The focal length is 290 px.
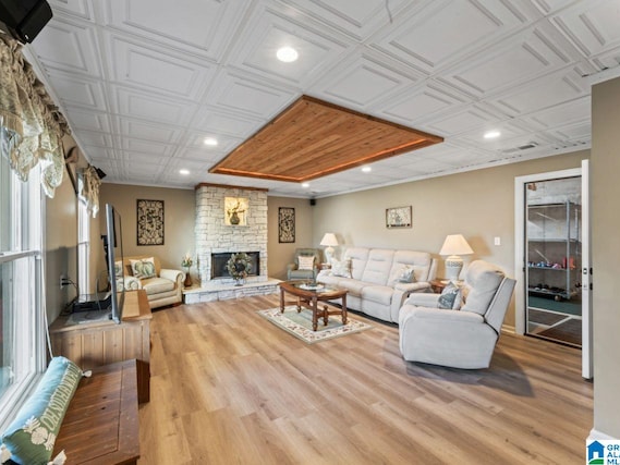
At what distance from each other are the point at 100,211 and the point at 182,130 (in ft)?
12.1

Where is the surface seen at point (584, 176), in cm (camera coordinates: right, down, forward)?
(256, -52, 273)

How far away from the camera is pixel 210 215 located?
19.3 ft

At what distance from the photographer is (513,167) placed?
4.00 metres

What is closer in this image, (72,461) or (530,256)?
(72,461)

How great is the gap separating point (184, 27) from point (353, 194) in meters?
5.57

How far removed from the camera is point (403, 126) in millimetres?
2808

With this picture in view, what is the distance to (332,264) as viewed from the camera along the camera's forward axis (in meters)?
6.06

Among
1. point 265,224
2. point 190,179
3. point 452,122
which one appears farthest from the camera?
point 265,224

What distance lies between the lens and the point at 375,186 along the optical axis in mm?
6085

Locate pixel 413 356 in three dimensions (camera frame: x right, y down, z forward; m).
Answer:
(1.07, 1.29, 3.00)

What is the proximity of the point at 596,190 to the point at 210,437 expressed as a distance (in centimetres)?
305

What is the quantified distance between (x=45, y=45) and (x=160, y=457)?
96.5 inches

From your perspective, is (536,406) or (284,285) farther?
(284,285)

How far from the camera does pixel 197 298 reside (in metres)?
5.51

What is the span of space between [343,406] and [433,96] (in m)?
2.51

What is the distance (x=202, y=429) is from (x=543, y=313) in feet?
18.1

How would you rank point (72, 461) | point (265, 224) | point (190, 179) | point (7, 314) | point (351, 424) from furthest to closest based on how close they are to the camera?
point (265, 224), point (190, 179), point (351, 424), point (7, 314), point (72, 461)

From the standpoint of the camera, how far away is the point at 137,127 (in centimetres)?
270

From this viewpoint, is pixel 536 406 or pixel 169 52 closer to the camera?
pixel 169 52

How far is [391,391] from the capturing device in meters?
2.50

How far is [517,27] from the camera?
1461 mm

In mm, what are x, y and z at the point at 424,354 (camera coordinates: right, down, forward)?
(1171, 1254, 2964)
